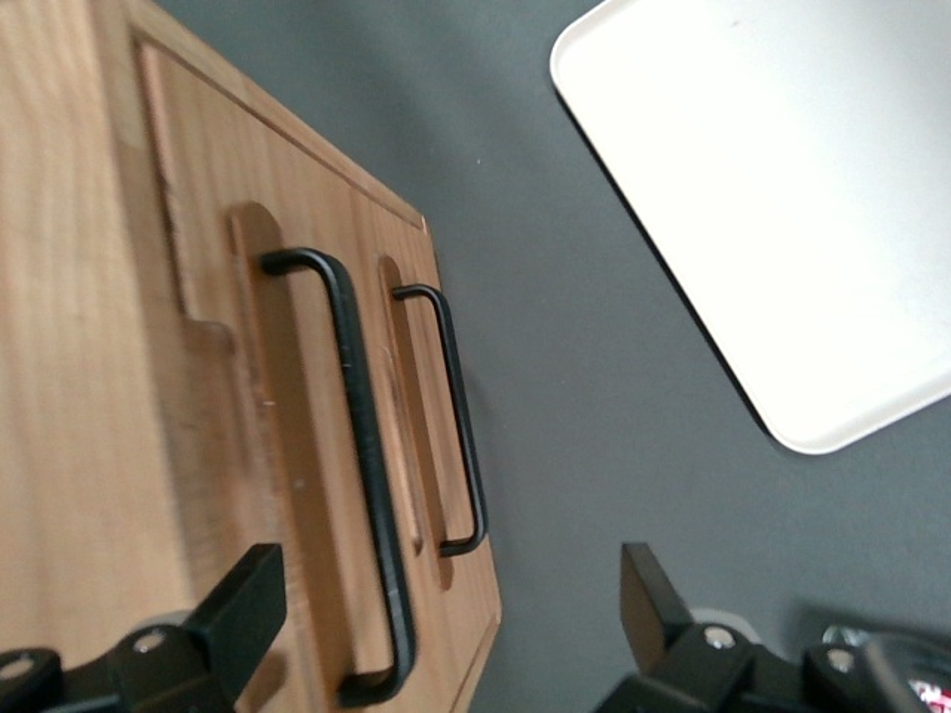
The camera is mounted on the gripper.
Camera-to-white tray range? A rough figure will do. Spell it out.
Forty-two centimetres
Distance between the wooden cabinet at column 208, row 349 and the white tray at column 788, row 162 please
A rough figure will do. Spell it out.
Forty-two centimetres
